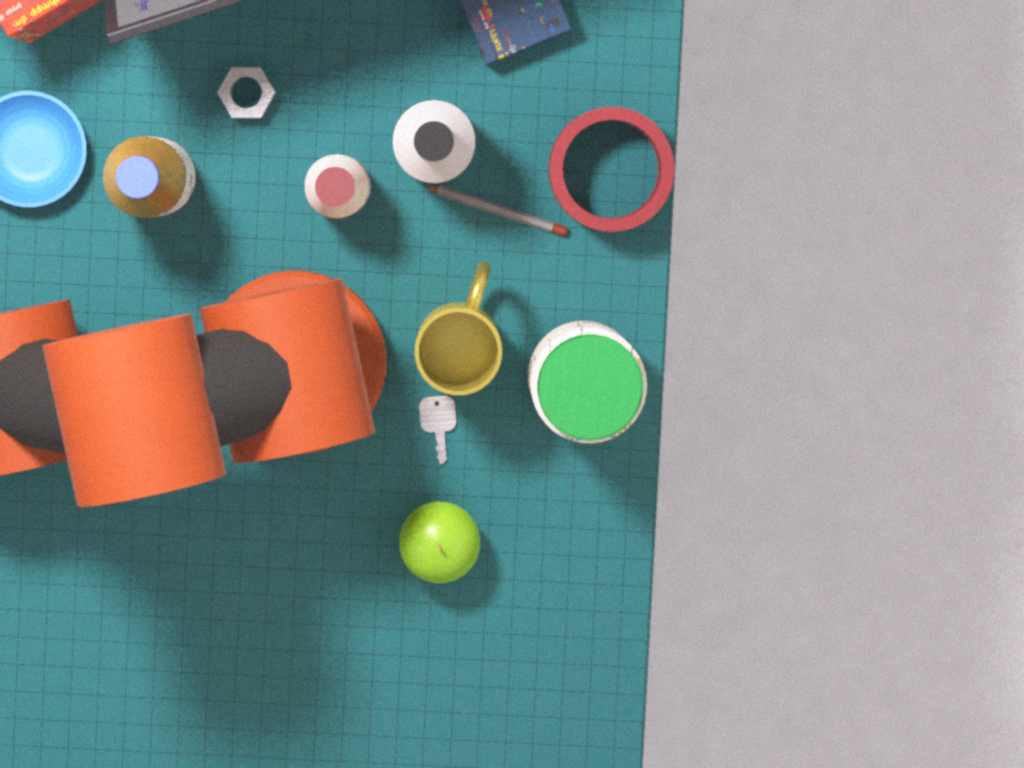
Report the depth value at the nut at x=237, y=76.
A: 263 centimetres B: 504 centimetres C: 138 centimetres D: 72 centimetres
A: 263 centimetres
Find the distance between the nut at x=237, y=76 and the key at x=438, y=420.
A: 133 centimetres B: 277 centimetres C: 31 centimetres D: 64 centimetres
C: 31 centimetres
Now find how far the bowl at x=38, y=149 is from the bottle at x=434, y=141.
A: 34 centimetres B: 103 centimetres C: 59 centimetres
A: 34 centimetres
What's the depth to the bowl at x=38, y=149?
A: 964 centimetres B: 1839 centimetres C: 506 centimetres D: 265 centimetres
D: 265 centimetres
